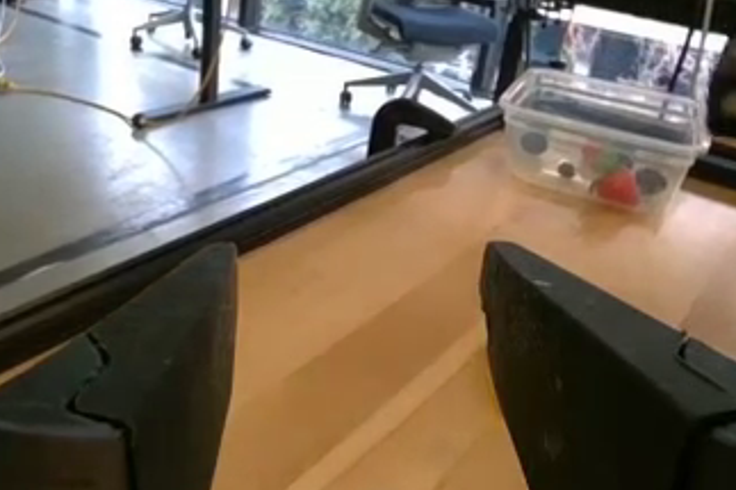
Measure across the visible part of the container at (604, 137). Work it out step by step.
Real size ≈ 14.8 cm
Edges: (504, 112), (691, 162)
Apparent size = √((691 − 504)² + (162 − 112)²) = 194 px
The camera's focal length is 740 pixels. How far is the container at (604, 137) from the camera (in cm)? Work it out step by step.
Depth = focal length × real size / apparent size = 740 × 14.8 / 194 = 56.5 cm
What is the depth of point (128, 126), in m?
3.010
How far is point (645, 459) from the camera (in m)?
0.064
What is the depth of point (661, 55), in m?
1.056
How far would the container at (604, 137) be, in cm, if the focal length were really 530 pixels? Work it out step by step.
Depth = focal length × real size / apparent size = 530 × 14.8 / 194 = 40.4 cm
